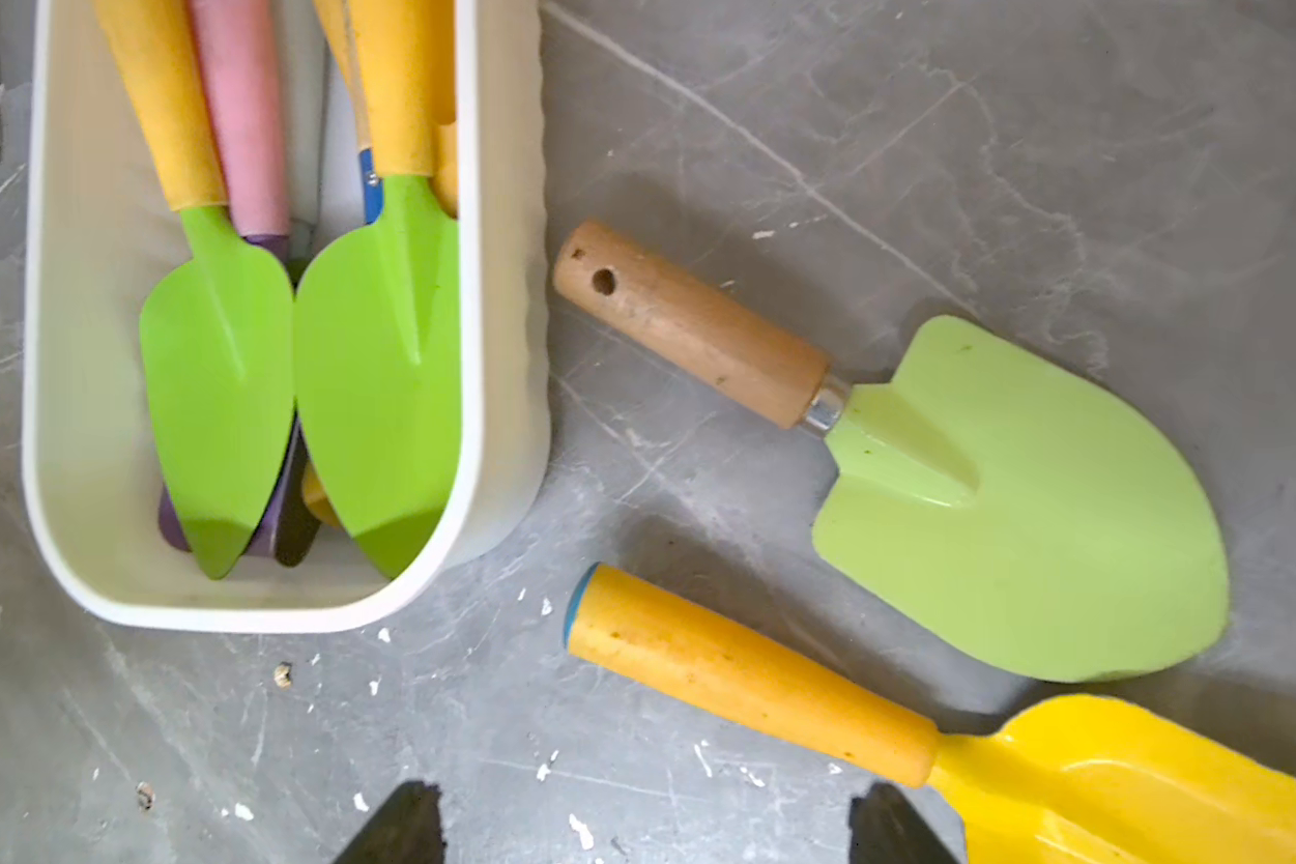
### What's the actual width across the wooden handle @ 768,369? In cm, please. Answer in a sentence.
To fit around the wooden handle @ 768,369, the fingers should spread 2.2 cm.

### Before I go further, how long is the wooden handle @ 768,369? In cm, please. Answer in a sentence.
The longest measurement of the wooden handle @ 768,369 is around 7.9 cm.

